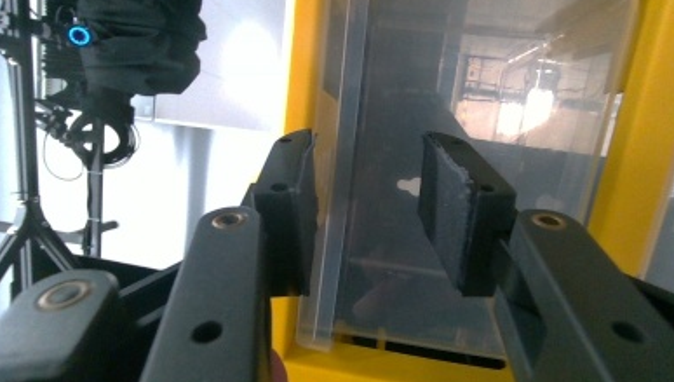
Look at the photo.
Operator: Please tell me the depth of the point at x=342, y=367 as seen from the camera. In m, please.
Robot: 0.114 m
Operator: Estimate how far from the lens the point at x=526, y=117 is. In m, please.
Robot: 0.107 m
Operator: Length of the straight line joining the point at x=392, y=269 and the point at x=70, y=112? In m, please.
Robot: 1.750 m
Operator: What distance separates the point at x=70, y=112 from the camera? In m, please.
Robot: 1.480 m
